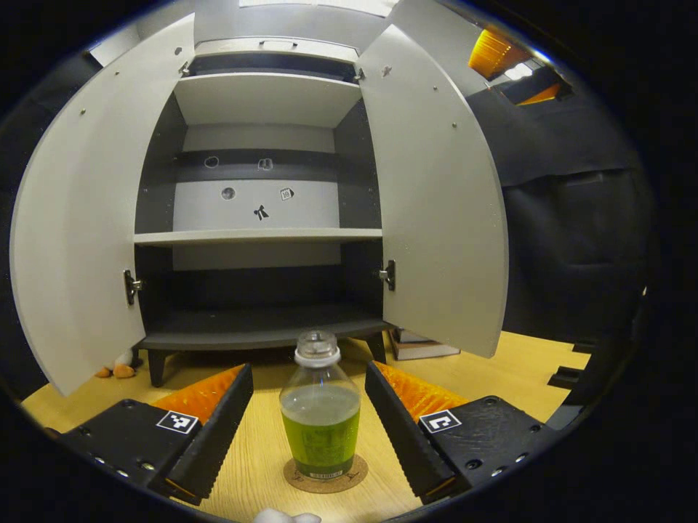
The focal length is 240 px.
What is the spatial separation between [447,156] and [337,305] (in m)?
0.473

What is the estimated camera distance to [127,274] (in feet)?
0.742

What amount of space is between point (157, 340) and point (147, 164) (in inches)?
14.81

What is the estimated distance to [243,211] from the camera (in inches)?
22.62

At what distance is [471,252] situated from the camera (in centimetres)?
26.8

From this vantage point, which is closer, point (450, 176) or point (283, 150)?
point (450, 176)

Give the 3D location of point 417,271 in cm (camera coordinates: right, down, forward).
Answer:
(11.4, 1.8, 37.1)

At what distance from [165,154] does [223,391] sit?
57.7 centimetres

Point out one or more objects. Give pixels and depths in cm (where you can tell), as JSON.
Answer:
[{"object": "coaster", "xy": [327, 485]}, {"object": "bottle", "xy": [320, 425], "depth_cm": 10.9}]

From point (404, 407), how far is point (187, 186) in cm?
70.0

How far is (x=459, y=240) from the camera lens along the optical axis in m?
0.286

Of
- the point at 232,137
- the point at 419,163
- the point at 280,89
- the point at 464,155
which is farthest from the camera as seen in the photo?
the point at 232,137

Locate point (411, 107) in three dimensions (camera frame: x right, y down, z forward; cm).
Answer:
(12.7, -30.7, 31.6)

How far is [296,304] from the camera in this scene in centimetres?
60.5

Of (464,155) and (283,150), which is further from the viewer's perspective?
(283,150)

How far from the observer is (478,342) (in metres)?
0.253

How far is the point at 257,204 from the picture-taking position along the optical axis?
0.591 meters

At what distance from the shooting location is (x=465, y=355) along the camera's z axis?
48.9 cm
